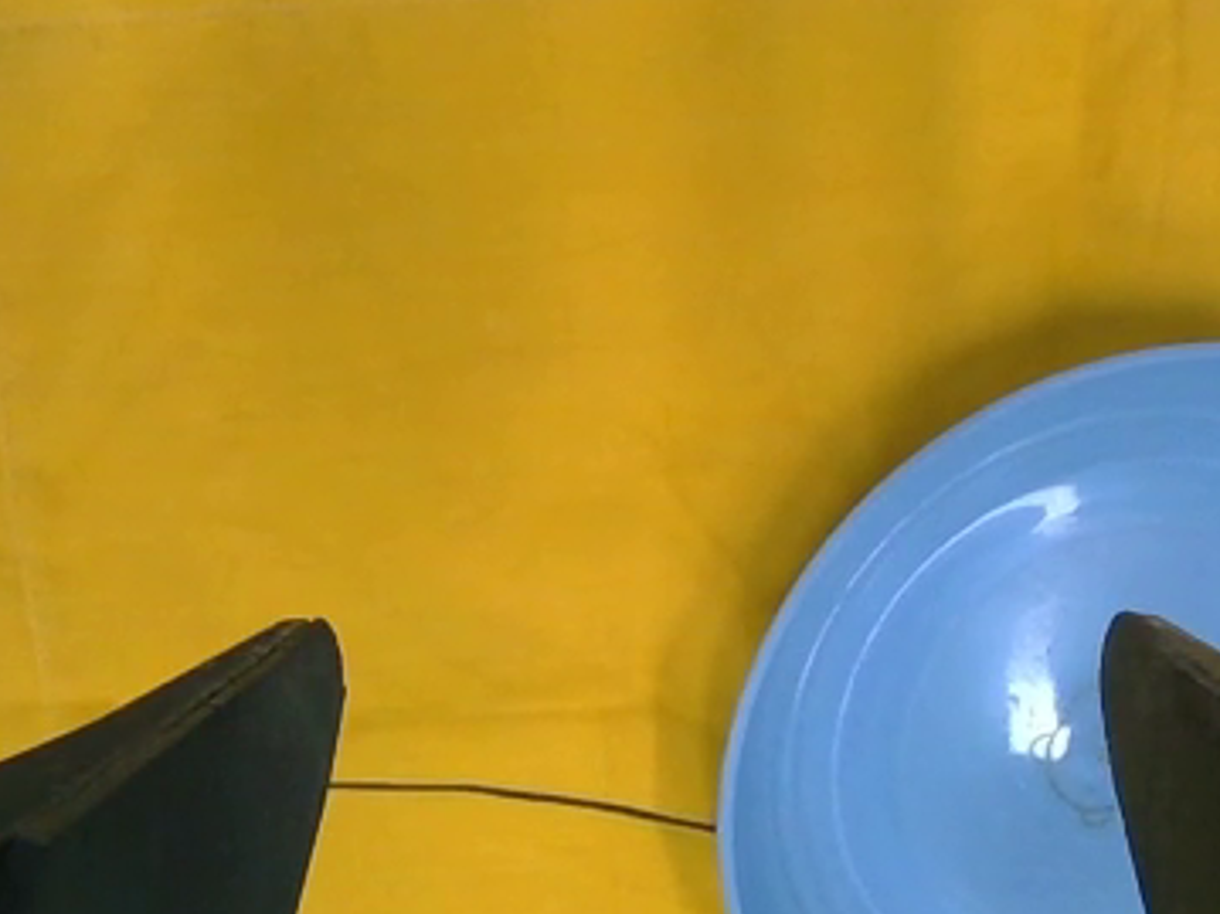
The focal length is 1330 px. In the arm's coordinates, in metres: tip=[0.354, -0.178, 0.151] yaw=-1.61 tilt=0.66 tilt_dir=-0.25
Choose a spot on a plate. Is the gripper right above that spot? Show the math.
Plate: pixel (936, 912)
Where the gripper would land: (622, 434)
Error right in the picture ≈ 0.072 m
Error up in the picture ≈ -0.116 m
Picture right, in the arm's axes = (cos(yaw), sin(yaw)) = (cos(-1.61), sin(-1.61)) = (-0.039, -0.999)
Picture up, in the arm's axes = (-sin(yaw), cos(yaw)) = (0.999, -0.039)
Move = error right * picture right + error up * picture up = 0.072 * (-0.039, -0.999) + (-0.116) * (0.999, -0.039) = (-0.119, -0.067) m
New position = tip + move = (0.354, -0.178) + (-0.119, -0.067) = (0.235, -0.245) m
Distance to move = sqrt((-0.119)^2 + (-0.067)^2) = 0.137 m
Lined up (within 0.02 m)? 0.137 >= 0.02, so no
